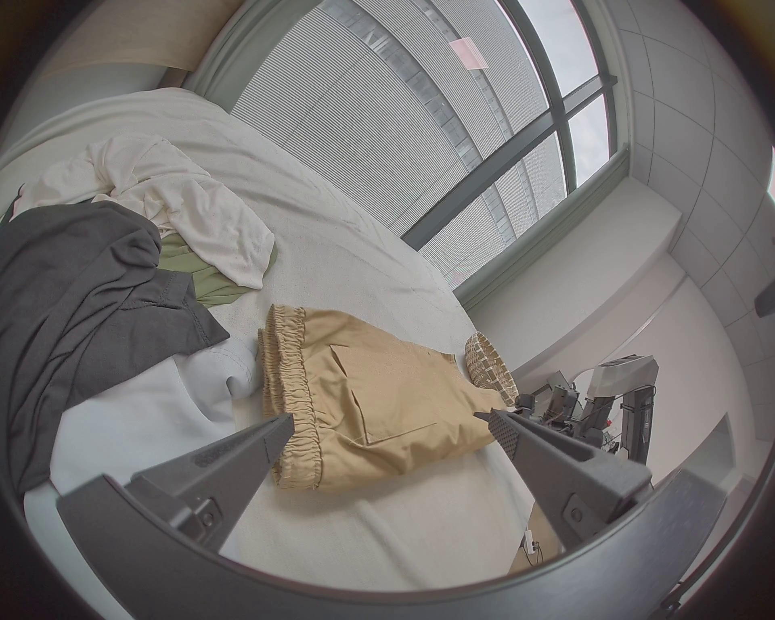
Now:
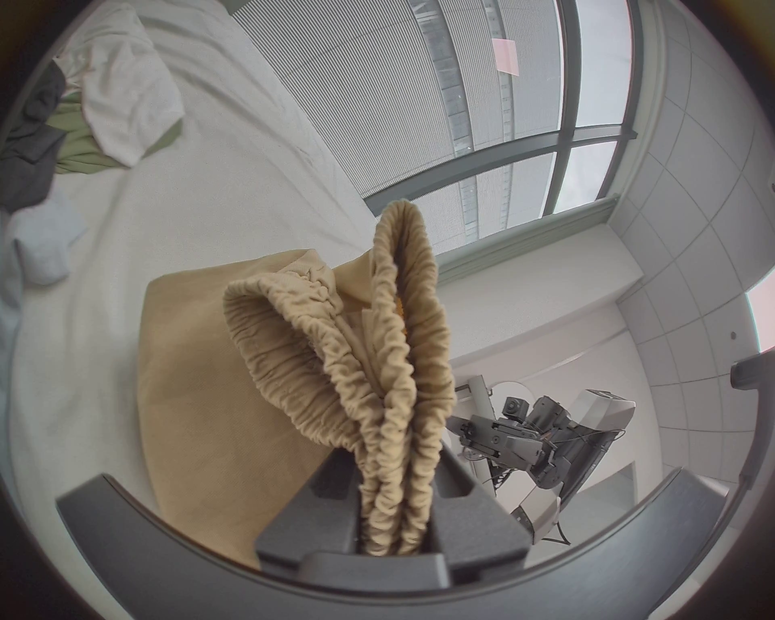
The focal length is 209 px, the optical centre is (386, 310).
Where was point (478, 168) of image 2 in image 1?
[494, 176]
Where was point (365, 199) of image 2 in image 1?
[403, 238]
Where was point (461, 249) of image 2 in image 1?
[504, 254]
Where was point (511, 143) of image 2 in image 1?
[513, 139]
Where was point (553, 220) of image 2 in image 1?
[579, 194]
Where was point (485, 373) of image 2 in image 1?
[563, 367]
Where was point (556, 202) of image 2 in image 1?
[575, 174]
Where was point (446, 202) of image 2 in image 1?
[476, 216]
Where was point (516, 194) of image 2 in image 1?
[536, 184]
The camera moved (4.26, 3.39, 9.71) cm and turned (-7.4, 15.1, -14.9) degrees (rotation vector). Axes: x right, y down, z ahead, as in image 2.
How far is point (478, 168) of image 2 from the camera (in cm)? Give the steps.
In image 1: (494, 176)
Lens distortion: too large to triangulate
Estimated depth: about 112.2 cm
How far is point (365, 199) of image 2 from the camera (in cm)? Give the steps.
In image 1: (403, 238)
Lens distortion: too large to triangulate
Estimated depth: about 132.6 cm
